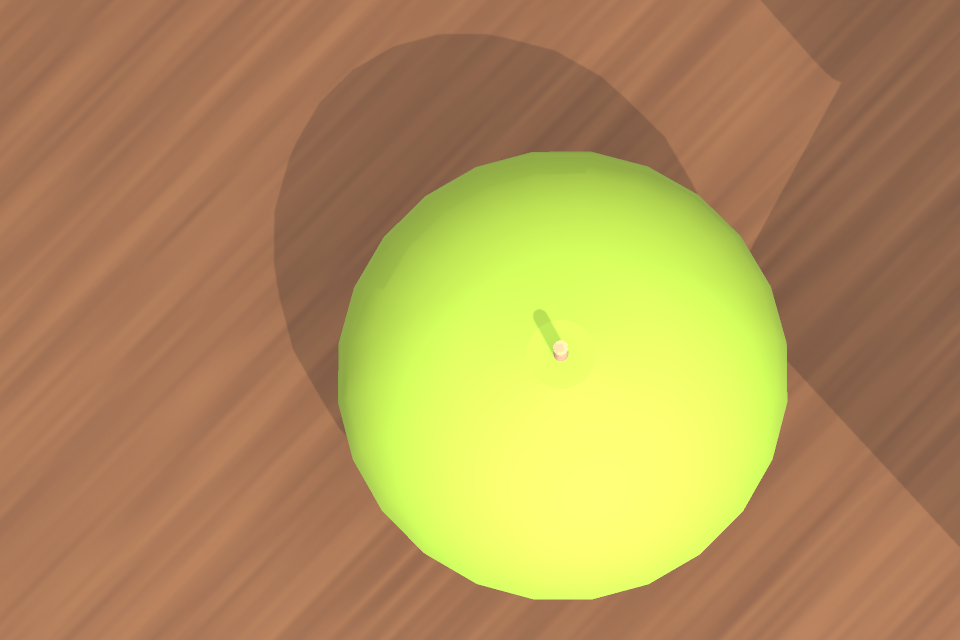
Input: what is distance of pixel <460, 406> to the camera
In millimetres, please.
Output: Close to 501mm.
Input: Estimate the camera's range to pixel <769, 396>. In millimetres, please.
Output: I'd estimate 516mm.
Input: Is the camera more than 200mm away from pixel <530, 534>? Return a boolean.
Output: True
